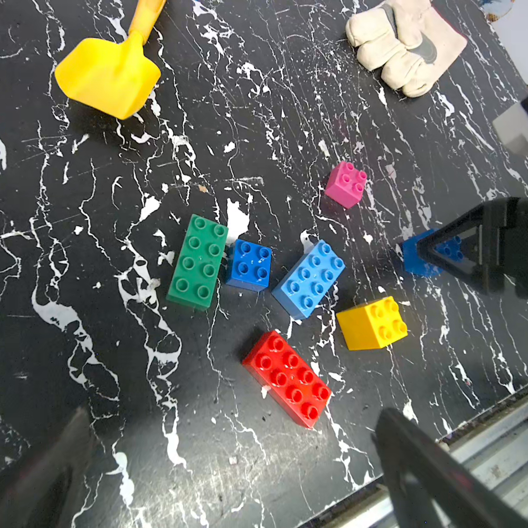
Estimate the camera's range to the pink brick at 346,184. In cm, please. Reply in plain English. The pink brick at 346,184 has a depth from the camera of 28.9 centimetres.
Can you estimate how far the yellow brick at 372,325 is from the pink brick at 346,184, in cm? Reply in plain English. Taking depth into account, the pink brick at 346,184 and the yellow brick at 372,325 are 13.1 centimetres apart.
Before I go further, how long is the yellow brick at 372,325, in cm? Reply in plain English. The longest visible dimension of the yellow brick at 372,325 is 4.7 centimetres.
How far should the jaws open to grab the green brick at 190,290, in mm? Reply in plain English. The physical width of the green brick at 190,290 comes out to 31 millimetres.
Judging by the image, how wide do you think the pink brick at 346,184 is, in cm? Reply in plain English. A grasp on the pink brick at 346,184 requires a jaw opening of about 3.7 centimetres.
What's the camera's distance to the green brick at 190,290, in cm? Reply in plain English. The camera is separated from the green brick at 190,290 by 21.2 centimetres.
